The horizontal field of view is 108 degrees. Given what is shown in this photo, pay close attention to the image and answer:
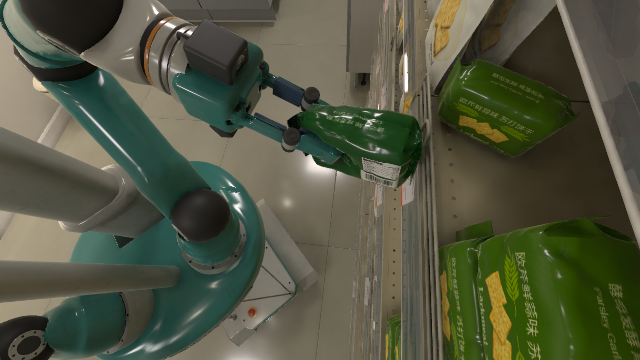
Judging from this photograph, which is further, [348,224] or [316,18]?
[316,18]

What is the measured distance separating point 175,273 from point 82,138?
1998 millimetres

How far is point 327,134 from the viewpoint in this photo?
197 millimetres

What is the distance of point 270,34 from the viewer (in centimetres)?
206.2

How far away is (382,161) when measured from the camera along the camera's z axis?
186 mm

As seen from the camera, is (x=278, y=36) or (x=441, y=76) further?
(x=278, y=36)

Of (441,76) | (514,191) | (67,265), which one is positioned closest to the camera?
(514,191)

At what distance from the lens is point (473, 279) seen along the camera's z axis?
167 millimetres

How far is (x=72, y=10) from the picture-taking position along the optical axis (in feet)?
0.567

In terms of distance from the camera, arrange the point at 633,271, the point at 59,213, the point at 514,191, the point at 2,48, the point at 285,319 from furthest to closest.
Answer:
the point at 2,48, the point at 285,319, the point at 59,213, the point at 514,191, the point at 633,271

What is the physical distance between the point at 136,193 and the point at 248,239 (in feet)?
0.953

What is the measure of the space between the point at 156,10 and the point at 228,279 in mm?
573

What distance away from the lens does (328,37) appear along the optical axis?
6.521ft

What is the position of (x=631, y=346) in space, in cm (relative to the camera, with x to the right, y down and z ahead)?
(12.3, 6.6, 9.3)

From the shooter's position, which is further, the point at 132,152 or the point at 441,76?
the point at 132,152

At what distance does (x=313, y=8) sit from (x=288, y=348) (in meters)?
2.593

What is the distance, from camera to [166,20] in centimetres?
18.4

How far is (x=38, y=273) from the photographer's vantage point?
0.325 meters

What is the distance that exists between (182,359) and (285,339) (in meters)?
0.550

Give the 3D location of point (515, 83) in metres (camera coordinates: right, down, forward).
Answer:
(0.185, -0.091, 0.223)

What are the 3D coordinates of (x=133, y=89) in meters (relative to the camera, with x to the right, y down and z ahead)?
(-1.555, -0.754, 1.964)

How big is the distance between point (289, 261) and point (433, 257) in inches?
42.87

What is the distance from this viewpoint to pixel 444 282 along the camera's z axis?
19.9 centimetres
